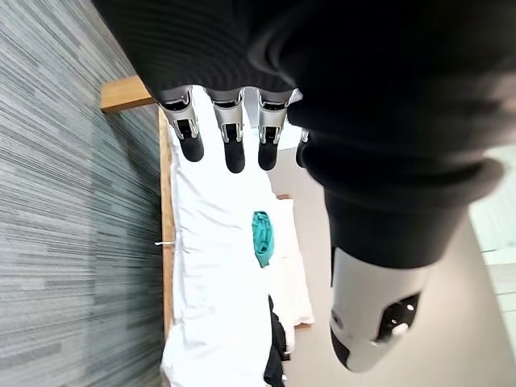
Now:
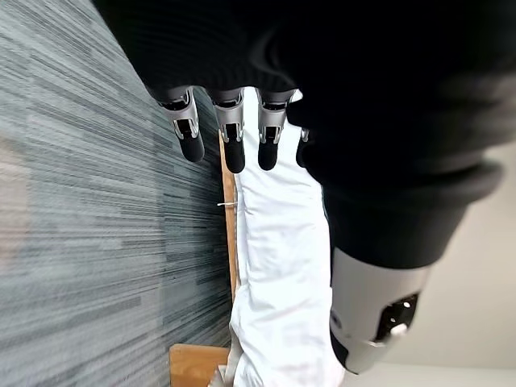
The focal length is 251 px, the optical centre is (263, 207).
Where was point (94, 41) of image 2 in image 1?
[41, 84]
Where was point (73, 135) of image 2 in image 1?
[5, 169]
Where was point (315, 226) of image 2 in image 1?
[248, 262]
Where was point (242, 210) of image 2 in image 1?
[180, 249]
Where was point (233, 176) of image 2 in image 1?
[172, 216]
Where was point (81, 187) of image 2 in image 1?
[7, 223]
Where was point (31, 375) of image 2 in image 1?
out of view
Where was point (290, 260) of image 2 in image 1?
[225, 296]
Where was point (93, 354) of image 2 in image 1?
out of view
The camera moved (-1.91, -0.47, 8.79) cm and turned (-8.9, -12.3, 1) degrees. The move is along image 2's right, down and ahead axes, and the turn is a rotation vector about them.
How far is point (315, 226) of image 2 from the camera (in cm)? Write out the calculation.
Match in image 1: (248, 262)
Lens distortion: small
Corrected for the turn = (248, 262) rotated by (8.9, 12.3, -1) degrees = (303, 222)
Shift in x = 303 - 315 = -12 px
Pixels from centre = 303 - 263 = 40 px
Depth = (focal length × move right - pixels from centre × move ahead) / shift = (251 × (-1.91) - 40 × 8.79) / (-12) = (-479.41 - 351.6) / (-12) = -831.01 / (-12) = 69.3 cm
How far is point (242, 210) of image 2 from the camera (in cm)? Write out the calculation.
Match in image 1: (180, 249)
Lens distortion: small
Corrected for the turn = (180, 249) rotated by (8.9, 12.3, -1) degrees = (238, 209)
Shift in x = 238 - 242 = -4 px, too small to triangulate
Depth by eye ≈ 75.0 cm
